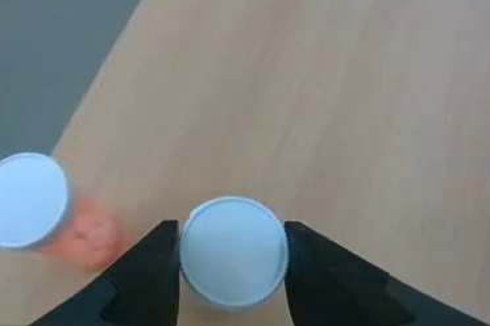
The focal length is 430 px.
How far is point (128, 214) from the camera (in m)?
0.168
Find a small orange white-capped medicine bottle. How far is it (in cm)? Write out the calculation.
Location: (36, 214)
Edges: (40, 252), (61, 167)
Size in pixels = √((61 - 40)² + (252 - 167)²) = 88 px
Physical size ≈ 2.3 cm
Distance = focal length × physical size / size in pixels = 430 × 2.3 / 88 = 11.2 cm
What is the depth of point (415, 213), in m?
0.158
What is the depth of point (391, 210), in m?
0.160
